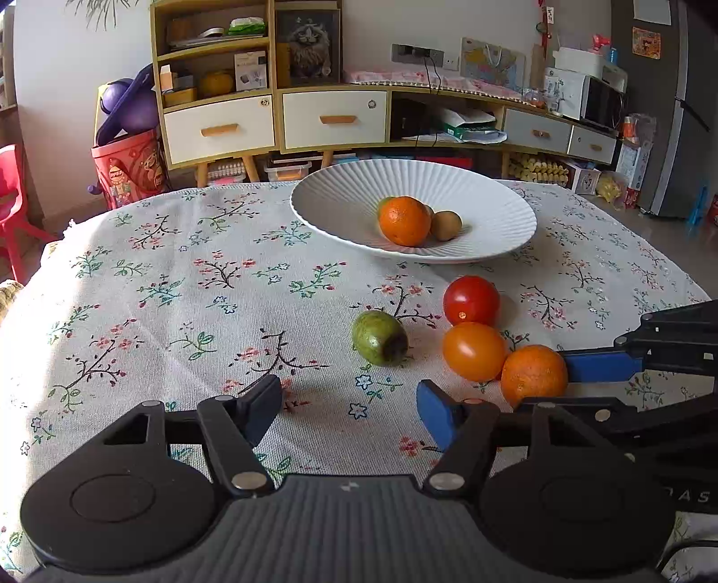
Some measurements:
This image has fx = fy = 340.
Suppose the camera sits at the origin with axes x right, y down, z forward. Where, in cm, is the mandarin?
[8.5, 3.2, 13.4]

